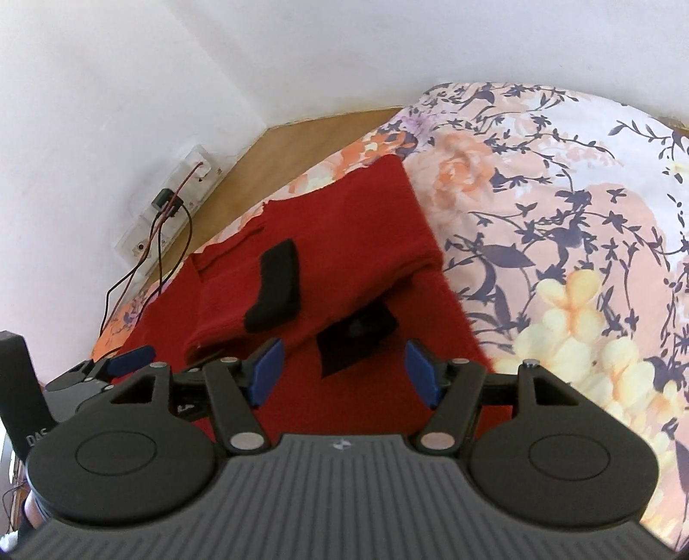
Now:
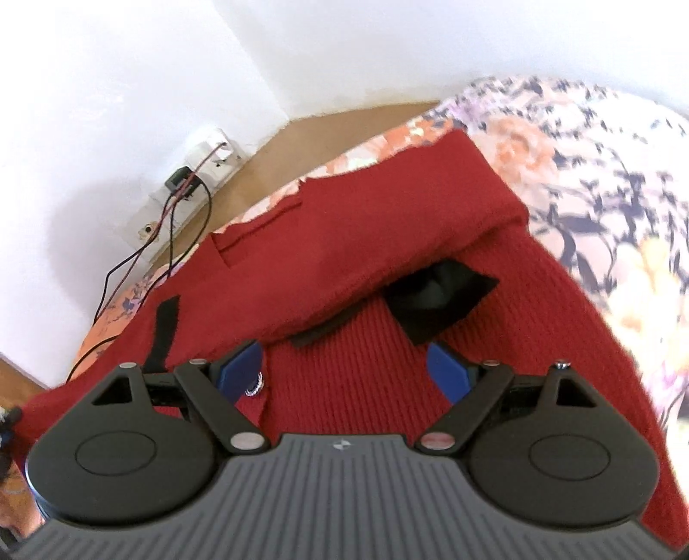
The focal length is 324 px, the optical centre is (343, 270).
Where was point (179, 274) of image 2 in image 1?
[168, 291]
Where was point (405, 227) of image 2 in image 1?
[333, 263]
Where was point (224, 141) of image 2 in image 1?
[201, 160]
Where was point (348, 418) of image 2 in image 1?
[281, 427]
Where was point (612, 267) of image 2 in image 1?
[528, 305]
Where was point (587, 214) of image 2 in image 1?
[512, 245]
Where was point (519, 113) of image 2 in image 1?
[468, 126]
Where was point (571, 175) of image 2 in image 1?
[507, 198]
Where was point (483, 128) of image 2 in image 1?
[432, 143]
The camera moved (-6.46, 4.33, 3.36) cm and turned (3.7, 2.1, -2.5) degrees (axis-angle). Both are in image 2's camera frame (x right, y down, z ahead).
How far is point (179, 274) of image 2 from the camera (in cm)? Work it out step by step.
Same point in image 1: (168, 291)
Lens distortion: too large to triangulate
Estimated depth ~ 39.1 cm
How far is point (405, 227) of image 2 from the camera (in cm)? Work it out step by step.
Same point in image 1: (333, 263)
Lens distortion: small
Without the rotation = (333, 263) rotated by (-3.7, -2.1, 2.5) degrees = (321, 283)
Shift in x = 321 - 405 = -84 px
Pixels from centre = 321 - 343 = -22 px
Depth = (focal length * move right - pixels from centre * move ahead) / shift = (324 * (-6.46) - (-22) * 3.36) / (-84) = (-2093.04 - (-73.92)) / (-84) = -2019.12 / (-84) = 24.0 cm
